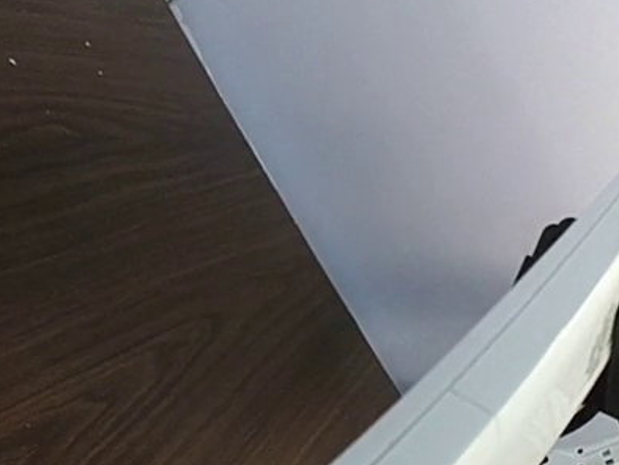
- pixel (120, 38) observed depth (meters): 0.53
- pixel (490, 341)-pixel (214, 175) closer to camera: pixel (490, 341)
- depth reading for pixel (287, 11) (meters): 0.69
- deeper object, pixel (495, 33) vs pixel (415, 409): pixel (495, 33)
- lens-to-pixel (583, 128) distance (meters): 0.59
- Distance (pixel (120, 38), pixel (583, 128)) (meters): 0.55
